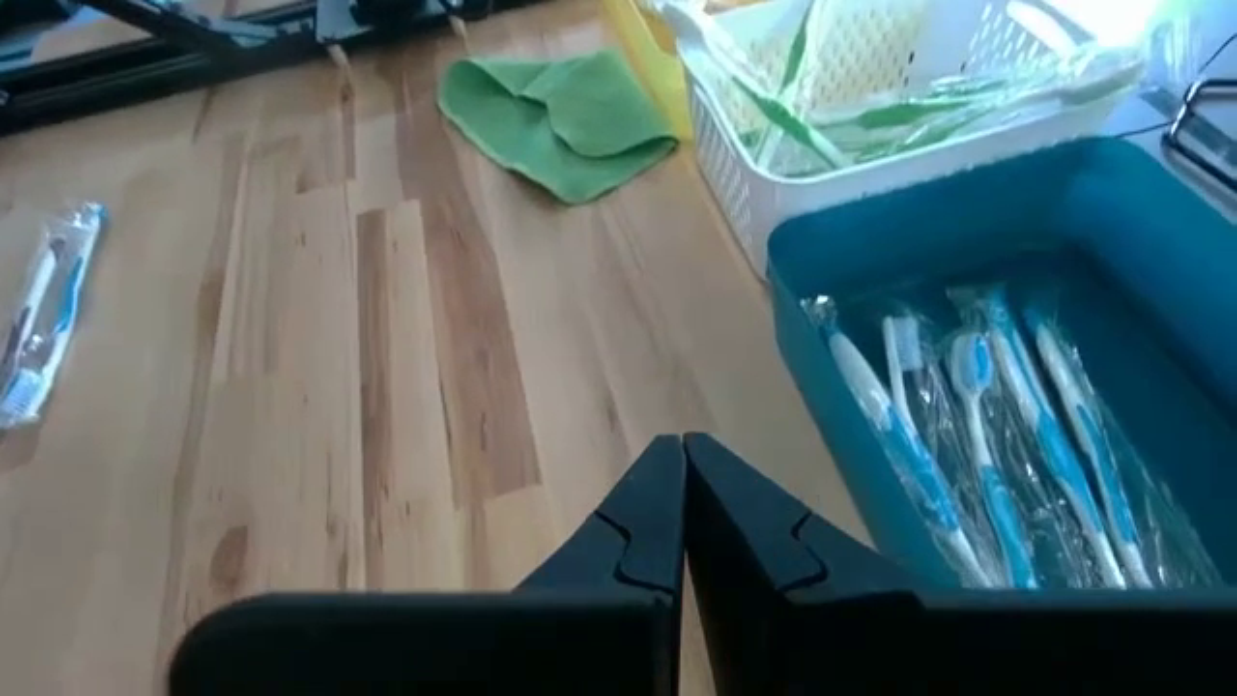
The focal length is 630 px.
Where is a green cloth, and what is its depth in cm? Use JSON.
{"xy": [561, 116], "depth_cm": 44.2}
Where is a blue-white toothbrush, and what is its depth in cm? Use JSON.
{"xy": [1015, 366], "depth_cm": 29.6}
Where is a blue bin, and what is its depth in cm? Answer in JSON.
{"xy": [1075, 213], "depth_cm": 31.9}
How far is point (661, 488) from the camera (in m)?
0.081
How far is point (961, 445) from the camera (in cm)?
27.8
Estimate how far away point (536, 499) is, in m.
0.296
